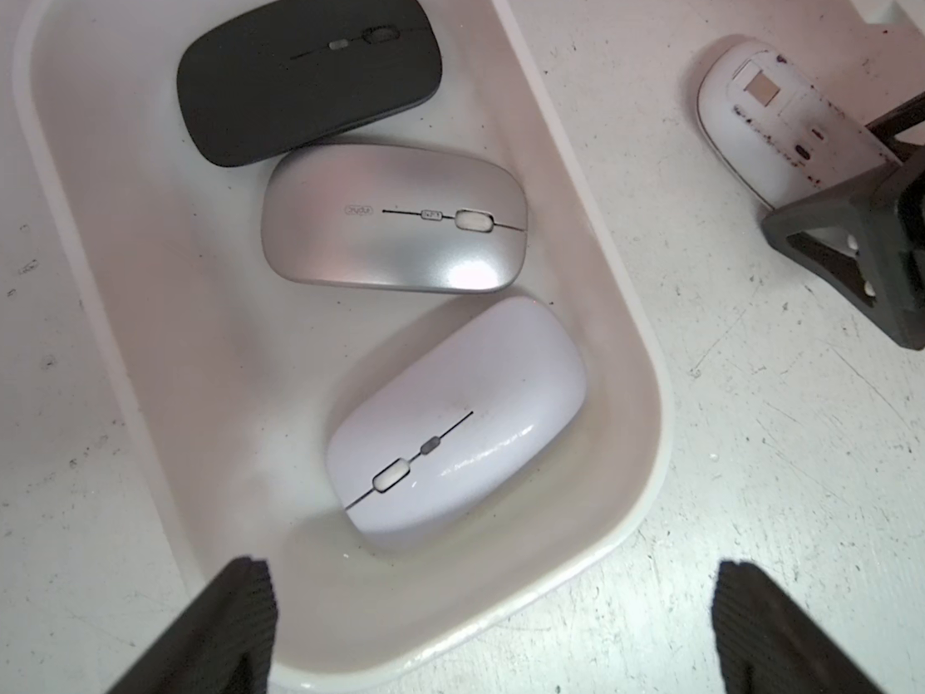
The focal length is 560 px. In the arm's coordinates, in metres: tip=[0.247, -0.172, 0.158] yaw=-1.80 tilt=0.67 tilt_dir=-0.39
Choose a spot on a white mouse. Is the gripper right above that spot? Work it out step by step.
White mouse: at (468, 414)
Spot straight below the gripper: (471, 481)
Gap right in the picture ≈ -0.002 m
Gap up in the picture ≈ 0.024 m
Picture right, in the arm's axes = (cos(yaw), sin(yaw)) = (cos(-1.80), sin(-1.80)) = (-0.227, -0.974)
Picture up, in the arm's axes = (-sin(yaw), cos(yaw)) = (0.974, -0.227)
Move = gap right × picture right + gap up × picture up = -0.002 × (-0.227, -0.974) + 0.024 × (0.974, -0.227) = (0.024, -0.004) m
Goal = tip + move = (0.247, -0.172) + (0.024, -0.004) = (0.271, -0.176) m
Length of the move = √(0.024² + (-0.004)²) = 0.024 m
Lined up (within 0.02 m)? 0.024 ≥ 0.02, so no
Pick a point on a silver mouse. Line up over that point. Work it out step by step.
Silver mouse: at (373, 216)
Spot straight below the gripper: (471, 481)
Gap right in the picture ≈ -0.041 m
Gap up in the picture ≈ 0.098 m
Picture right, in the arm's axes = (cos(yaw), sin(yaw)) = (cos(-1.80), sin(-1.80)) = (-0.227, -0.974)
Picture up, in the arm's axes = (-sin(yaw), cos(yaw)) = (0.974, -0.227)
Move = gap right × picture right + gap up × picture up = -0.041 × (-0.227, -0.974) + 0.098 × (0.974, -0.227) = (0.105, 0.018) m
Goal = tip + move = (0.247, -0.172) + (0.105, 0.018) = (0.352, -0.154) m
Length of the move = √(0.105² + 0.018²) = 0.107 m
Lined up to begin with (within 0.02 m)? 0.107 ≥ 0.02, so no
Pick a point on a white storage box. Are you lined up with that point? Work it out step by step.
White storage box: at (246, 358)
Spot straight below the gripper: (471, 481)
Gap right in the picture ≈ -0.095 m
Gap up in the picture ≈ 0.045 m
Picture right, in the arm's axes = (cos(yaw), sin(yaw)) = (cos(-1.80), sin(-1.80)) = (-0.227, -0.974)
Picture up, in the arm's axes = (-sin(yaw), cos(yaw)) = (0.974, -0.227)
Move = gap right × picture right + gap up × picture up = -0.095 × (-0.227, -0.974) + 0.045 × (0.974, -0.227) = (0.065, 0.082) m
Goal = tip + move = (0.247, -0.172) + (0.065, 0.082) = (0.312, -0.090) m
Length of the move = √(0.065² + 0.082²) = 0.105 m
Lined up (within 0.02 m)? 0.105 ≥ 0.02, so no
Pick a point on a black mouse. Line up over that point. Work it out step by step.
Black mouse: at (329, 61)
Spot straight below the gripper: (471, 481)
Gap right in the picture ≈ -0.062 m
Gap up in the picture ≈ 0.161 m
Picture right, in the arm's axes = (cos(yaw), sin(yaw)) = (cos(-1.80), sin(-1.80)) = (-0.227, -0.974)
Picture up, in the arm's axes = (-sin(yaw), cos(yaw)) = (0.974, -0.227)
Move = gap right × picture right + gap up × picture up = -0.062 × (-0.227, -0.974) + 0.161 × (0.974, -0.227) = (0.171, 0.024) m
Goal = tip + move = (0.247, -0.172) + (0.171, 0.024) = (0.418, -0.148) m
Length of the move = √(0.171² + 0.024²) = 0.173 m
Lined up to begin with (within 0.02 m)? 0.173 ≥ 0.02, so no
